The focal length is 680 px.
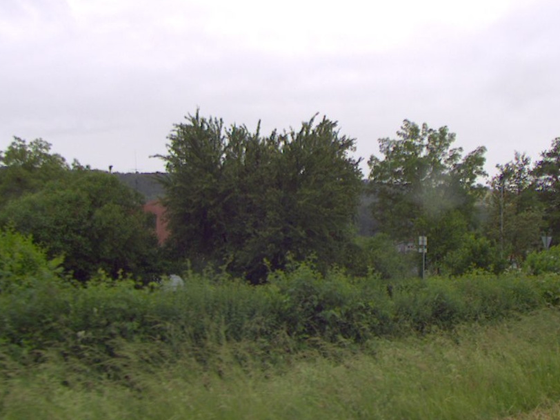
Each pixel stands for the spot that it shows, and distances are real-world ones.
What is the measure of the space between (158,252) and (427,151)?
42.7 metres

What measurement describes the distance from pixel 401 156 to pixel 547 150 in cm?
2262

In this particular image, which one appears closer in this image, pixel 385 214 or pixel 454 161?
pixel 454 161

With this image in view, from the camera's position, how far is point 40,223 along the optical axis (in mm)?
22166

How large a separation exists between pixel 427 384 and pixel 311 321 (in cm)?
212

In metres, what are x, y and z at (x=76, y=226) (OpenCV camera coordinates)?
(-6.86, 0.54, 22.73)

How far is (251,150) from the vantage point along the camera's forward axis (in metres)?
30.3

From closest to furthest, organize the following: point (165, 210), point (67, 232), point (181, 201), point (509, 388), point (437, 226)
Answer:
point (509, 388), point (67, 232), point (181, 201), point (165, 210), point (437, 226)

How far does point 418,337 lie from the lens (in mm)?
8587

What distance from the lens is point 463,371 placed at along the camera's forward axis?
634 cm

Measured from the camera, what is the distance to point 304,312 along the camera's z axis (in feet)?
26.7

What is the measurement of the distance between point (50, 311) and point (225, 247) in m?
19.5

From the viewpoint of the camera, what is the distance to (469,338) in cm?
834

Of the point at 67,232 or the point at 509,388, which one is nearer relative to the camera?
the point at 509,388

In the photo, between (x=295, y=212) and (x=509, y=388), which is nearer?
(x=509, y=388)

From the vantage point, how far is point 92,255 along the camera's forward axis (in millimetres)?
23055

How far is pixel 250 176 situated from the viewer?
86.3ft

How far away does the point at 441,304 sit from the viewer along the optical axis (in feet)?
33.5

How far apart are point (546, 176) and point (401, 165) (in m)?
24.9

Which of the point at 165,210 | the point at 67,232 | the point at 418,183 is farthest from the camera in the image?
the point at 418,183

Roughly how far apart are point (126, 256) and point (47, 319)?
18314 millimetres

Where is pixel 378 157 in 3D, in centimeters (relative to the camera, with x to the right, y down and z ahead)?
(922, -464, 6540)

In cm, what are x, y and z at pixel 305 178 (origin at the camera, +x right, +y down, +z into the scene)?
(103, -118, 2822)
